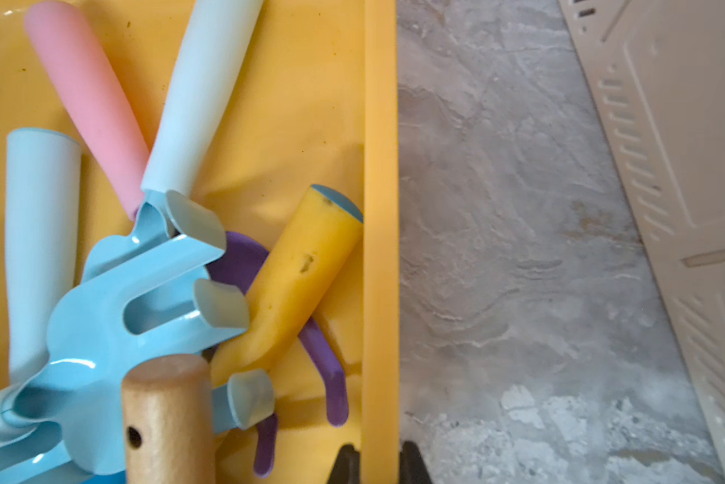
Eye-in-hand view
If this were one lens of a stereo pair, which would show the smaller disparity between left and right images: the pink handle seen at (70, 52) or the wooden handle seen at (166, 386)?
The pink handle.
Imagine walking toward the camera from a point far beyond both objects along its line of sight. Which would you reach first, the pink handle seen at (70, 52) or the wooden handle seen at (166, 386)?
The pink handle.
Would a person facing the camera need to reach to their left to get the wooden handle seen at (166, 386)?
No.
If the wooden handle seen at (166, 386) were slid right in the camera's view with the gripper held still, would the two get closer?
Yes.
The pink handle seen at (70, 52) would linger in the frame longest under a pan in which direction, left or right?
Left.
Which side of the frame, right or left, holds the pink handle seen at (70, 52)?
Left.
